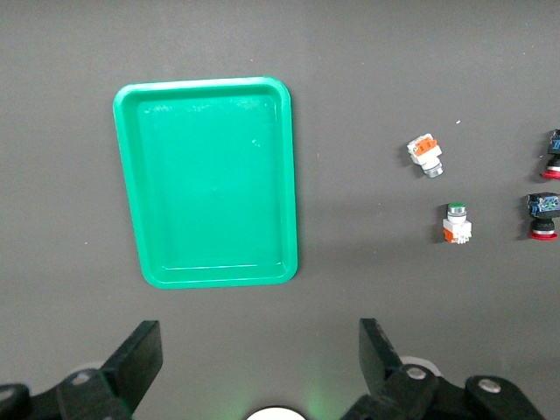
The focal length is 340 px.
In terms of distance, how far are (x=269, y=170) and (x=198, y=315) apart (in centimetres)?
30.2

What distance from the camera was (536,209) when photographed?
55.0 cm

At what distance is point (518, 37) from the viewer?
50.1cm

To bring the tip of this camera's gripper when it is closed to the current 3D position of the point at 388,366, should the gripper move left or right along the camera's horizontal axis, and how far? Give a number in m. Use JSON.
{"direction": "right", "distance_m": 0.046}

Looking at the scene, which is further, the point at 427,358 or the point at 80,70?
the point at 427,358

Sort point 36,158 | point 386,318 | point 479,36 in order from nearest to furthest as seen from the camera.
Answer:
point 479,36, point 36,158, point 386,318

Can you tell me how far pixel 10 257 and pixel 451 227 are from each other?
762 mm

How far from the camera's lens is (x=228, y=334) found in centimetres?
63.9

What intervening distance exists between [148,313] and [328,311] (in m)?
0.334

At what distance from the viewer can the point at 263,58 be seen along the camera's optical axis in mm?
508

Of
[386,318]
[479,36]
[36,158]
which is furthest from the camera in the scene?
[386,318]

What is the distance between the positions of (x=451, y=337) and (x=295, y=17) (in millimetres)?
624

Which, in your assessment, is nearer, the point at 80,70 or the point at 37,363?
the point at 80,70

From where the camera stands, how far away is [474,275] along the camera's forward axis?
1.994 ft

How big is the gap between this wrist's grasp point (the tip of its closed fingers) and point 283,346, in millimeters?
520

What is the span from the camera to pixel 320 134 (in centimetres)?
53.9

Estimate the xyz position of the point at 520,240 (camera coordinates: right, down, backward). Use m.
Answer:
(0.417, 0.046, -0.590)

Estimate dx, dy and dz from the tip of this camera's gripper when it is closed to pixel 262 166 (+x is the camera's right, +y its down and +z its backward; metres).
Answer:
(-0.023, -0.138, -0.386)

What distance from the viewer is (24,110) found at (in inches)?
20.72

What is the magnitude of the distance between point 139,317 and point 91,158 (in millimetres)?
297

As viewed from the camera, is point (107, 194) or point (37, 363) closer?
point (107, 194)

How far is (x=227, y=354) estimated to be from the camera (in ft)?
2.139

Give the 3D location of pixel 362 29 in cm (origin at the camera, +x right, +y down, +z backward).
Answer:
(11.8, -27.3, -49.8)

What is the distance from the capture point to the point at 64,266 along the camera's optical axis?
599 millimetres

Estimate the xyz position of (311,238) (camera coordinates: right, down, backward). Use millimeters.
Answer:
(49, 43, -587)

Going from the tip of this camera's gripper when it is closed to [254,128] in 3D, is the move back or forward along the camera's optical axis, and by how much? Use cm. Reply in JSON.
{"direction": "forward", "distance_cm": 36.9}

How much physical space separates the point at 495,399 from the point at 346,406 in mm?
692
